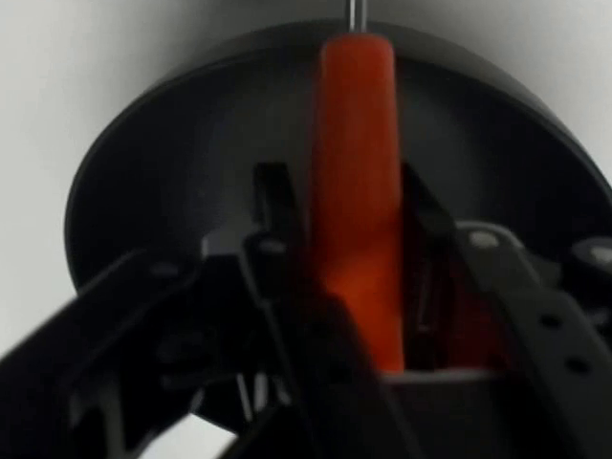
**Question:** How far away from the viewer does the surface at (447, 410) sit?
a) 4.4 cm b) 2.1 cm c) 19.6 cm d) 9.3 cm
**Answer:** d)

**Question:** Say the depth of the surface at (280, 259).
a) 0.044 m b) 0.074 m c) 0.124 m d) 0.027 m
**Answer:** c)

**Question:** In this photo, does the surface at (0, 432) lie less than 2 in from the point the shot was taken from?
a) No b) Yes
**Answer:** a)

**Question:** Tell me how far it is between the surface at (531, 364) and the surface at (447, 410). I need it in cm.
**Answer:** 1.2 cm

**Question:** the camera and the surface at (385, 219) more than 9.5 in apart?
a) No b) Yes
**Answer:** a)

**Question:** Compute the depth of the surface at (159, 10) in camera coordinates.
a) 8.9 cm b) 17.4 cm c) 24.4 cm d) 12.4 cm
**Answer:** c)

